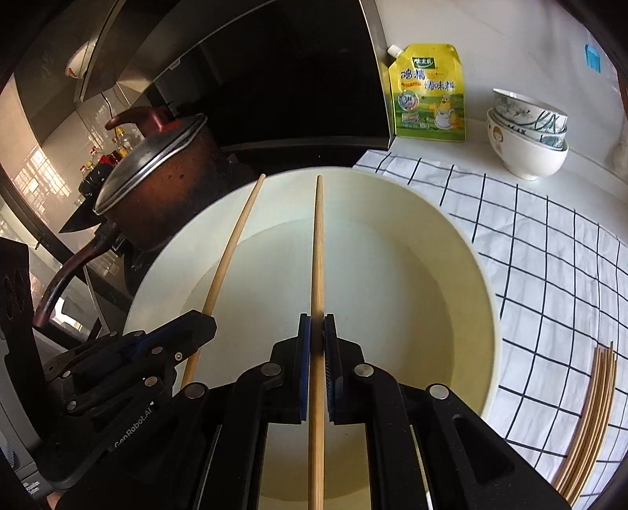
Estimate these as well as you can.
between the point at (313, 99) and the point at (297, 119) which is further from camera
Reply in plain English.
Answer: The point at (297, 119) is more distant.
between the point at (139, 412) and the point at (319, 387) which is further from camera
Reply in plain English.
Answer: The point at (319, 387) is more distant.
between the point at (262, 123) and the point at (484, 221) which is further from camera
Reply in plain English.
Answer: The point at (262, 123) is more distant.
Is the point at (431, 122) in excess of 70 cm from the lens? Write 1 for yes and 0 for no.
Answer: 0
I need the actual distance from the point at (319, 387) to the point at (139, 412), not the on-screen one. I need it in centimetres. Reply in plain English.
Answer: About 7.9 cm apart.
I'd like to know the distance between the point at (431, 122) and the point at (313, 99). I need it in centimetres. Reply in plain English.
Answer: Somewhere around 20.2 cm.
